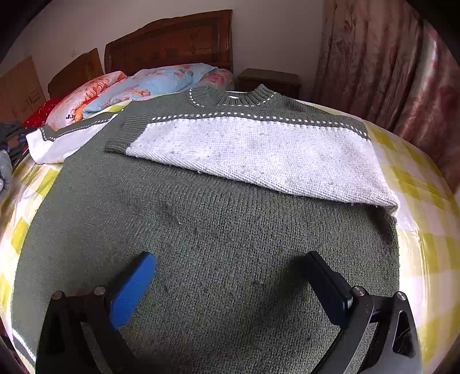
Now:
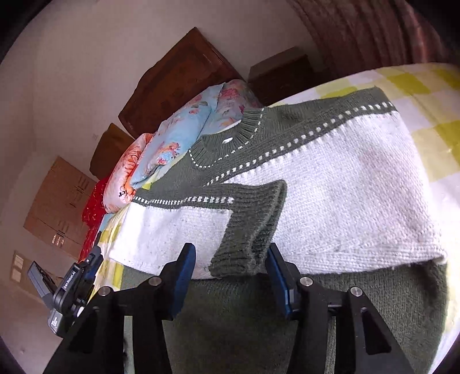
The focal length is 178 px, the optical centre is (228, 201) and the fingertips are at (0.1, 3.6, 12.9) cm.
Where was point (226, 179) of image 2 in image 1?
[232, 116]
